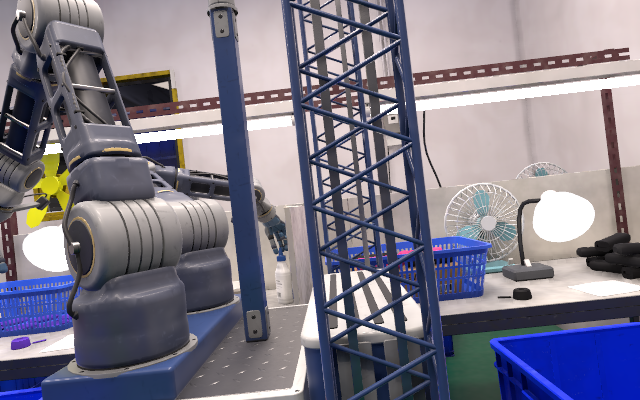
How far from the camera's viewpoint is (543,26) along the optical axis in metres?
2.744

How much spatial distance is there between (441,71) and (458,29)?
1.987m

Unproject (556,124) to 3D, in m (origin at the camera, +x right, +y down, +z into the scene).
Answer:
(1.483, -0.473, 2.720)

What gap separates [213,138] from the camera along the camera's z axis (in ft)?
10.389

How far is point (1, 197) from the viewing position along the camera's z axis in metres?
0.805

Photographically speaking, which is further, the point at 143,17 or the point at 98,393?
the point at 143,17

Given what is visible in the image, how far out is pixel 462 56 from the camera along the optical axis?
311.5 cm

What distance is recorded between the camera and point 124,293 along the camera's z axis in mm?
530

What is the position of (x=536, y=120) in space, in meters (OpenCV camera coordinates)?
(1.482, -0.544, 2.970)

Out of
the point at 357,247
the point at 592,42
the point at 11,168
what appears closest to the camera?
the point at 11,168

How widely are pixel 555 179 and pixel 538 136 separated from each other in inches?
61.20

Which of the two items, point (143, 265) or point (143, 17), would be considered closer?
point (143, 265)

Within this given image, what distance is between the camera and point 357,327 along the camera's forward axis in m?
0.481

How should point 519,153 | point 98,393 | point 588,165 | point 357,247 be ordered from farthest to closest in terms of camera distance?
point 519,153
point 588,165
point 357,247
point 98,393

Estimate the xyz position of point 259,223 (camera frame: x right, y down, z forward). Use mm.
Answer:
(-227, 88, 1626)

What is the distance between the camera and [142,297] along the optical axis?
53.3cm

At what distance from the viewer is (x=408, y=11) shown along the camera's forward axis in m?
3.130

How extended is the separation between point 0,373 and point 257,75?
2503 mm

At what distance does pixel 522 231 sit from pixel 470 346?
1571mm

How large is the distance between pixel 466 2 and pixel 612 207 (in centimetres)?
210.7

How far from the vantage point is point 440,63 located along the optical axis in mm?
3119

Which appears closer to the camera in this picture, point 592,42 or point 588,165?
point 592,42

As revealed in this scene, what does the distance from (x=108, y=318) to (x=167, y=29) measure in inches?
123.26
